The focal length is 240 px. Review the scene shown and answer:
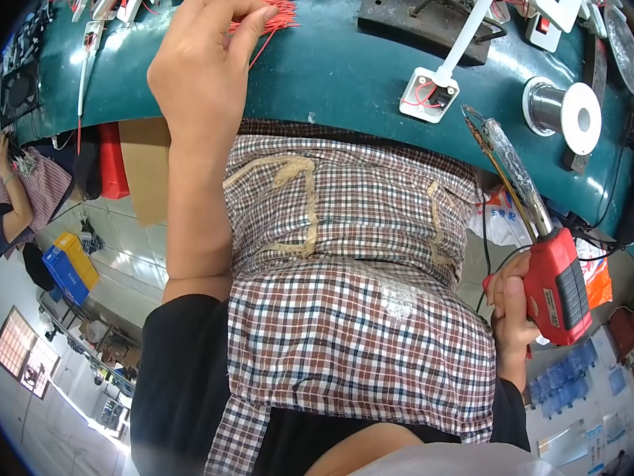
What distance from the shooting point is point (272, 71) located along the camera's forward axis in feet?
0.581

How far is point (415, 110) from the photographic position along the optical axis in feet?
0.564

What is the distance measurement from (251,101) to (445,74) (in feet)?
0.547

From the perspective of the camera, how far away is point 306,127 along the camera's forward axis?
11.15 inches

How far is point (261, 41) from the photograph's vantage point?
0.159m

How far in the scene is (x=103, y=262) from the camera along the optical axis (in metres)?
1.823

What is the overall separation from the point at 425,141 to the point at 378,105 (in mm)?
55

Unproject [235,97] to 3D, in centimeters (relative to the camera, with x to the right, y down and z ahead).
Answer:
(-5.6, -9.2, 13.6)

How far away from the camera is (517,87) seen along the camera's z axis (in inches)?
5.52

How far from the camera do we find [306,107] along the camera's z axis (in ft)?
0.641

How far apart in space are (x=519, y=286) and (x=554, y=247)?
2.30 inches

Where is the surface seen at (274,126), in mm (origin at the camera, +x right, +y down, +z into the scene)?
(-57, -144, 292)

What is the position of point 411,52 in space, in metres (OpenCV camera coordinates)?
(0.078, -0.159, 0.152)

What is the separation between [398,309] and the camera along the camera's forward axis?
0.159 metres

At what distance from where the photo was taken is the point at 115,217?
4.548ft
